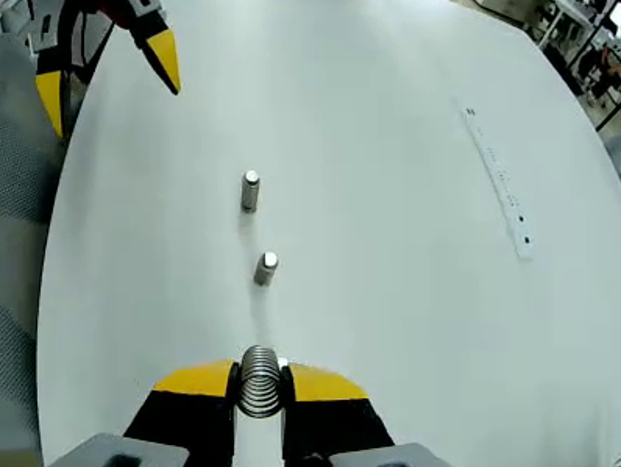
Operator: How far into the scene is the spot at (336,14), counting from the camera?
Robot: 53.2 centimeters
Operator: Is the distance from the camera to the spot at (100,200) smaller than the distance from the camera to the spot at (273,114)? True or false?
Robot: true
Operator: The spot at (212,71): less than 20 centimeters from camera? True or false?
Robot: false
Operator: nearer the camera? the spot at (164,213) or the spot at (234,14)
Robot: the spot at (164,213)
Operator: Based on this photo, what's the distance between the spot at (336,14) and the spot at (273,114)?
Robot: 31.9 centimeters
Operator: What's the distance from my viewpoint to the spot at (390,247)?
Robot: 35.3 centimeters
